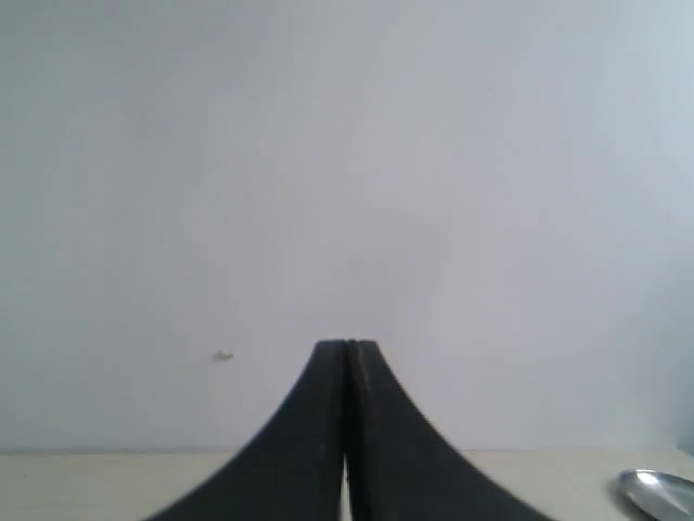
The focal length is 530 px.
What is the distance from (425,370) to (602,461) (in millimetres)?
372

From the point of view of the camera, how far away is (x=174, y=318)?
0.626 meters

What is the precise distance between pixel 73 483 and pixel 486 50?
67.1 centimetres

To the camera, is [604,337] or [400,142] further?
[604,337]

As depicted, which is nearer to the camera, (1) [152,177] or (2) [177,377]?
(1) [152,177]

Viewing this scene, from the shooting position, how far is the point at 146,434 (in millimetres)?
647

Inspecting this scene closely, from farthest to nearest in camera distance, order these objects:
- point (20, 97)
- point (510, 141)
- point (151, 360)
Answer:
1. point (510, 141)
2. point (151, 360)
3. point (20, 97)

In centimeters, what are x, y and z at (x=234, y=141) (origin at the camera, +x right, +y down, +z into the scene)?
(-12.5, -10.6, 60.1)

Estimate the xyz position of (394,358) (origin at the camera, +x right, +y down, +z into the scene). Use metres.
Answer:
(0.064, 0.162, 0.705)

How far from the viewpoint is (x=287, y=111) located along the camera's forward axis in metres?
0.608

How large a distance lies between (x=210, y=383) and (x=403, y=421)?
61.8cm

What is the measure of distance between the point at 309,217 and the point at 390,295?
0.489ft

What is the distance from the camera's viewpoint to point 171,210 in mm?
600

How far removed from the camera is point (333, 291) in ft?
2.188

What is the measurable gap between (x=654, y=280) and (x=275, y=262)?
1.805 feet

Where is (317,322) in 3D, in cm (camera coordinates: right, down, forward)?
(-3.6, 10.9, 67.1)

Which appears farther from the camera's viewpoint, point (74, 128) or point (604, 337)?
point (604, 337)

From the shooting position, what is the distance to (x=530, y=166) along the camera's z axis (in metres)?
0.695

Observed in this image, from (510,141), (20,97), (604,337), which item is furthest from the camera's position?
(604,337)

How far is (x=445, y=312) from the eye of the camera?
0.709 meters

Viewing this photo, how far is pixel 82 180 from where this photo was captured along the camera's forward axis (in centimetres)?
57.3

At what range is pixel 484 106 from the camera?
0.664m

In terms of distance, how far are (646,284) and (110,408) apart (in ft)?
2.420
